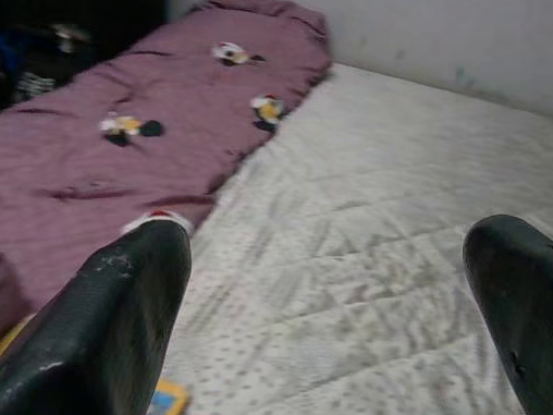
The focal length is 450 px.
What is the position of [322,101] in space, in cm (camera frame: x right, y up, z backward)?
(11.8, 26.5, -111.2)

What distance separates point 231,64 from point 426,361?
35.32 inches

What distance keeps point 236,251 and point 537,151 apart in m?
0.812

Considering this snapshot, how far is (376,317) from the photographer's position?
56.3 centimetres

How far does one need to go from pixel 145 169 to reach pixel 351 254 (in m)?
0.365

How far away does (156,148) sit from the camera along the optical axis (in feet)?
2.635

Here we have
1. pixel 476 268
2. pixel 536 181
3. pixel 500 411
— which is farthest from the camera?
pixel 536 181

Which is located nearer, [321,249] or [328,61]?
[321,249]

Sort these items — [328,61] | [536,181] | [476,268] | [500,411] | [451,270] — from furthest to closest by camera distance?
[328,61] → [536,181] → [451,270] → [500,411] → [476,268]

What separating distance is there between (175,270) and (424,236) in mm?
671

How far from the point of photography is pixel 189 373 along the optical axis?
18.80 inches

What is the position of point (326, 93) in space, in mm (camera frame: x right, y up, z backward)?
(131, 300, -1161)

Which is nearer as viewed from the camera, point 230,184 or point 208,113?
point 230,184

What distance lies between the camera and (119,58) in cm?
110.6

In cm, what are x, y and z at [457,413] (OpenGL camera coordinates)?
(19.7, -22.4, -46.2)

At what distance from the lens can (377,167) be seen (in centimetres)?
87.5

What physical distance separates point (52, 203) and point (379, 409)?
0.521m

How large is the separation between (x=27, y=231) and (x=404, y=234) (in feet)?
1.804

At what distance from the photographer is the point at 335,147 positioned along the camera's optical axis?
3.029ft

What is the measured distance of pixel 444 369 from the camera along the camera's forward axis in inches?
19.92

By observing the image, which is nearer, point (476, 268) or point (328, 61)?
point (476, 268)

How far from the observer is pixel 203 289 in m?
0.575

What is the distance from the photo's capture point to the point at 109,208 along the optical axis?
0.652 metres
